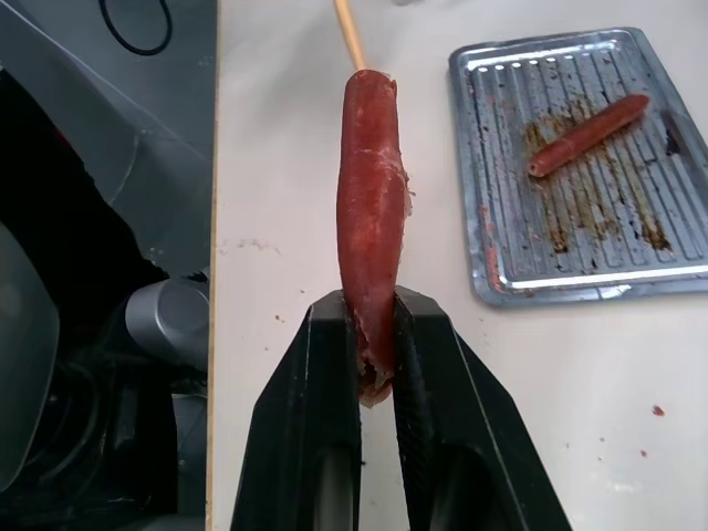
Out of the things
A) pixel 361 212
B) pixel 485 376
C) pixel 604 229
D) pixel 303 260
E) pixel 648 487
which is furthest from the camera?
pixel 303 260

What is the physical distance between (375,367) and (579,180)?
22.8cm

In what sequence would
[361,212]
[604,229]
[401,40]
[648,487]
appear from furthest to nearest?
[401,40], [604,229], [648,487], [361,212]

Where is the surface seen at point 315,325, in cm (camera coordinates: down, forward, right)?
(1.0, 7.7, -0.6)

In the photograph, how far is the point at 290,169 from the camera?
0.325 meters

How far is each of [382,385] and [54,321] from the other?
30.4cm

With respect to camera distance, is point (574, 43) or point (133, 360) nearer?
point (574, 43)

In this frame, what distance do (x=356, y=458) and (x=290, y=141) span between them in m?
0.312

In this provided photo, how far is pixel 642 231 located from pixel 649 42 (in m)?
0.164

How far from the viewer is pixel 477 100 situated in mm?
306

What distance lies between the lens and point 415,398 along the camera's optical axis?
0.210 ft

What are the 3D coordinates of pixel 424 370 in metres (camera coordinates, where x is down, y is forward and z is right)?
(0.016, 0.066, 0.012)

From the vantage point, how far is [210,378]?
0.819ft

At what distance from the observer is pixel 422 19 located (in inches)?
14.95

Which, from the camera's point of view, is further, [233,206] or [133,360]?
[133,360]

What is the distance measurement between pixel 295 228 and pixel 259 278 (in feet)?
0.140

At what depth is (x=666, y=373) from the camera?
0.203m

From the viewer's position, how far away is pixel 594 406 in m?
0.205

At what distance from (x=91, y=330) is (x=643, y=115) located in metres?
0.475

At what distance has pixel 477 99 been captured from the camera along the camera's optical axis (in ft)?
1.006

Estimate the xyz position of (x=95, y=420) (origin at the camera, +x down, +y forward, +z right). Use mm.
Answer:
(114, 320, -187)

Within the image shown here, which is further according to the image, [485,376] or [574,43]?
[574,43]

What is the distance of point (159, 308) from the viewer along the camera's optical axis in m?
0.414
